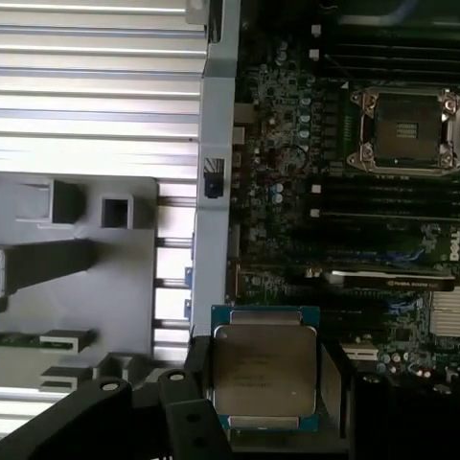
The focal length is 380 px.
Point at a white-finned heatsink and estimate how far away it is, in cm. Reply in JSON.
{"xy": [457, 310], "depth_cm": 33.3}
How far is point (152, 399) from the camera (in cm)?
10.7
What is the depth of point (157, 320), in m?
0.366
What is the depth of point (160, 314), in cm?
36.6
